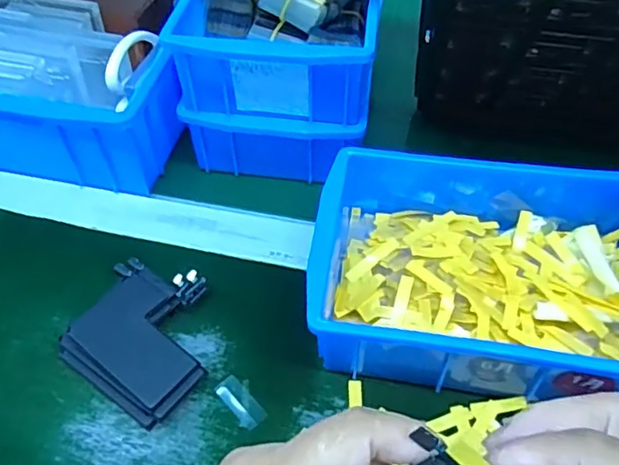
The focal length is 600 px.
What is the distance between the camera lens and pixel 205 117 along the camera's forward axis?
41.3 cm

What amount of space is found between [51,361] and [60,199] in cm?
13.7

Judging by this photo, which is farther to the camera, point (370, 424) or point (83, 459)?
point (83, 459)

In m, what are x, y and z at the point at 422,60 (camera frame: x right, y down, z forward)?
(0.079, -0.120, 0.416)

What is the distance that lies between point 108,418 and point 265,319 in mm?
109

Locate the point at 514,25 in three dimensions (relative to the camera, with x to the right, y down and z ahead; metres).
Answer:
(0.108, -0.109, 0.317)

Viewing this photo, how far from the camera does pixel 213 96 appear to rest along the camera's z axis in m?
0.398

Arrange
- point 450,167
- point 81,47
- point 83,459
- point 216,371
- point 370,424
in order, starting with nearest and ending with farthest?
point 370,424 < point 83,459 < point 216,371 < point 450,167 < point 81,47

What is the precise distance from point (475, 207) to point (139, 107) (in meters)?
0.234

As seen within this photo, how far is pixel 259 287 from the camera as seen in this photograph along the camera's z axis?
15.62 inches

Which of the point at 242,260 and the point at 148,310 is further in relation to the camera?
the point at 242,260

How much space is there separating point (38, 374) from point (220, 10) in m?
0.269

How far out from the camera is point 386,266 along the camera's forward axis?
0.370m

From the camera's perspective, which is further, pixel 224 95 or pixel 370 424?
pixel 224 95

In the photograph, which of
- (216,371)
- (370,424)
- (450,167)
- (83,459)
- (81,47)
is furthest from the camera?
(81,47)

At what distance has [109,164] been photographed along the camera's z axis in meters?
0.422

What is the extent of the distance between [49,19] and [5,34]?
0.114 feet

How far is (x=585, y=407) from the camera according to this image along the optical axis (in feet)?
0.672

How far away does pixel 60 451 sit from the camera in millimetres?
323

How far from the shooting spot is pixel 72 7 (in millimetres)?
462

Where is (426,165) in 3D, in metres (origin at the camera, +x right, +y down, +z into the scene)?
(0.078, -0.044, 0.397)

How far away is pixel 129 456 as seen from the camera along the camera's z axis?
32.2 centimetres

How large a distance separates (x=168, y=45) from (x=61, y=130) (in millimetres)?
100
